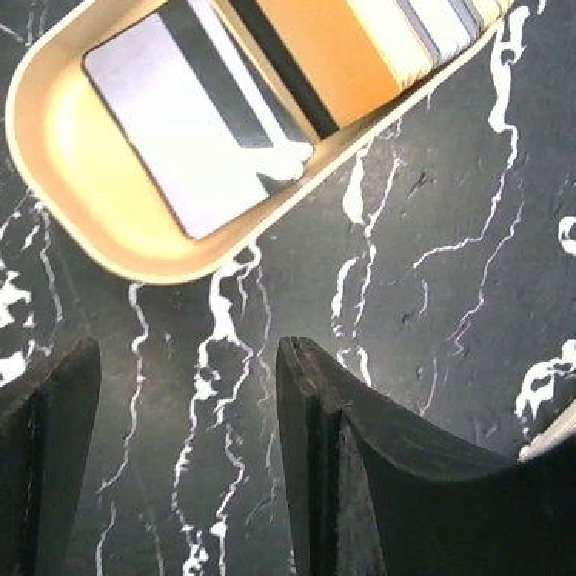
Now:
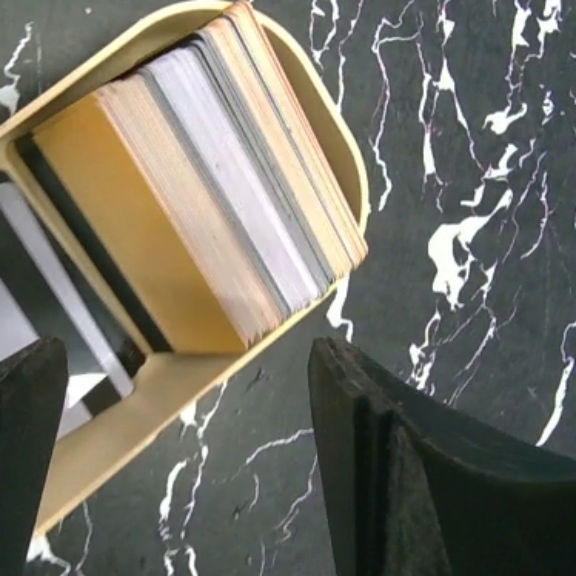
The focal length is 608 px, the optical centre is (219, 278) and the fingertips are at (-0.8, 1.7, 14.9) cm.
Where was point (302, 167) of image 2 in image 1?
out of view
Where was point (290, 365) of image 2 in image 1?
[452, 171]
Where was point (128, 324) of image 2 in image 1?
[298, 114]
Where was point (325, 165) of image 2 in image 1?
out of view
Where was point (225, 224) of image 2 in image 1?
out of view
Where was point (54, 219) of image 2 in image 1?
[235, 23]
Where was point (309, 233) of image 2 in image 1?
out of view
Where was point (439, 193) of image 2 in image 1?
out of view
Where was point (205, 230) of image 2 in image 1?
out of view
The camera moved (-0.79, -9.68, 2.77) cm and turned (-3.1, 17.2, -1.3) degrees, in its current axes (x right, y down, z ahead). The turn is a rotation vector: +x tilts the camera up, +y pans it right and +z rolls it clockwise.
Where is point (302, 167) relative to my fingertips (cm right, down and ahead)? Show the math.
Same point in image 1: out of view, so can't triangulate
Depth by eye ≈ 17.7 cm
Right of the camera = (x - centre x) · depth / focal length = (302 - 219) · 17.7 / 608 = 2.4 cm
Down from the camera = (y - centre y) · depth / focal length = (167 - 278) · 17.7 / 608 = -3.2 cm
From the fingertips = (right, down, depth) - fingertips = (2.4, -3.2, 17.7) - (-0.8, 1.7, 14.9) = (3.2, -4.9, 2.8) cm
Between the fingers? no
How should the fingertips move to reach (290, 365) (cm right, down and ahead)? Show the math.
Same point in image 1: (452, 171)
Lens distortion: small
Without the rotation = (452, 171) rotated by (3.1, -17.2, 1.3) degrees = (263, 148)
Disparity in y = 148 - 365 = -217 px
Pixels from centre = 148 - 278 = -130 px
Depth = (focal length · move down - pixels from centre · move ahead) / disparity = (608 · (-9.68) - (-130) · 2.77) / (-217) = (-5885.44 - (-360.1)) / (-217) = -5525.34 / (-217) = 25.5 cm
Right of the camera = (x - centre x) · depth / focal length = (290 - 219) · 25.5 / 608 = 3.0 cm
Down from the camera = (y - centre y) · depth / focal length = (365 - 278) · 25.5 / 608 = 3.6 cm
From the fingertips = (right, down, depth) - fingertips = (3.0, 3.6, 25.5) - (-0.8, 1.7, 14.9) = (3.8, 1.9, 10.6) cm
Between the fingers? no
